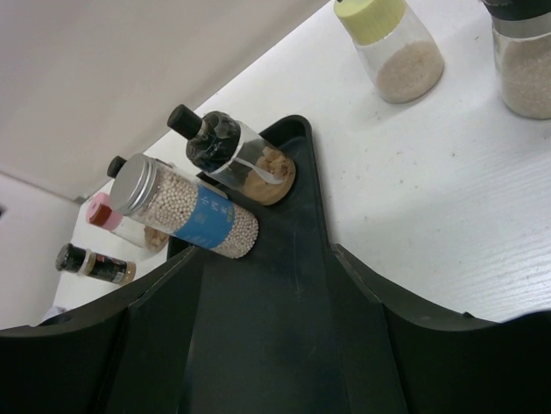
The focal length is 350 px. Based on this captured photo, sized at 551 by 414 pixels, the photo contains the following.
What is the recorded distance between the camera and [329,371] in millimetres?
274

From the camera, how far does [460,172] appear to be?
0.882 ft

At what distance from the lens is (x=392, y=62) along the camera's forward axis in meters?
0.29

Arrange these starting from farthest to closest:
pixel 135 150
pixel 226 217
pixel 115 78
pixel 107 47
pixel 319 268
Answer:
pixel 135 150 → pixel 115 78 → pixel 107 47 → pixel 226 217 → pixel 319 268

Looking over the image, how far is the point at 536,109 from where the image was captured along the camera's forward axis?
237 mm

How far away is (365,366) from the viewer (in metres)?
0.09

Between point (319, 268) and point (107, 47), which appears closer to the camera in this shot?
point (319, 268)

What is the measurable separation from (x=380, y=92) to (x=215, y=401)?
13.56 inches

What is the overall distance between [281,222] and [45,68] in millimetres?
504

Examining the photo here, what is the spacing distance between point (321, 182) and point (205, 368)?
0.23 metres

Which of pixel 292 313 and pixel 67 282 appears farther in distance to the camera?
pixel 67 282

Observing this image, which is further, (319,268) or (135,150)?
(135,150)

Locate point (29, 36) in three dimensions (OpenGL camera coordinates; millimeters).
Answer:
(-376, 260, -522)

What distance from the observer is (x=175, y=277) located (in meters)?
0.11

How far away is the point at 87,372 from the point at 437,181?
0.912 feet

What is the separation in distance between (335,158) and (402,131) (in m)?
0.07

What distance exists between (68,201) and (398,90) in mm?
900

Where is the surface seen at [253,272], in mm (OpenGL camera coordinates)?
(-24, -71, -373)

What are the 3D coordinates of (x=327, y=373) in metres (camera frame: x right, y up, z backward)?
(0.042, -0.134, -0.275)

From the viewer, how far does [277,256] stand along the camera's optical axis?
0.36 metres

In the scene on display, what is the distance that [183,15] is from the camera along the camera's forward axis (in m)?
0.51

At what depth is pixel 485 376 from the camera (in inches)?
1.71

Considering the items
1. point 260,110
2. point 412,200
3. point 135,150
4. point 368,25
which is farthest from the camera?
point 135,150
